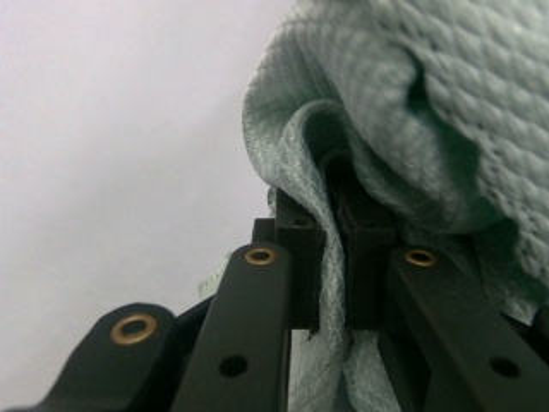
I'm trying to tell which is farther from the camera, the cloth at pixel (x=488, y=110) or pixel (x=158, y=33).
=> pixel (x=158, y=33)
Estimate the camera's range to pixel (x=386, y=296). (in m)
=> 0.078
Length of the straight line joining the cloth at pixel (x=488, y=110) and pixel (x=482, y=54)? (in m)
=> 0.010
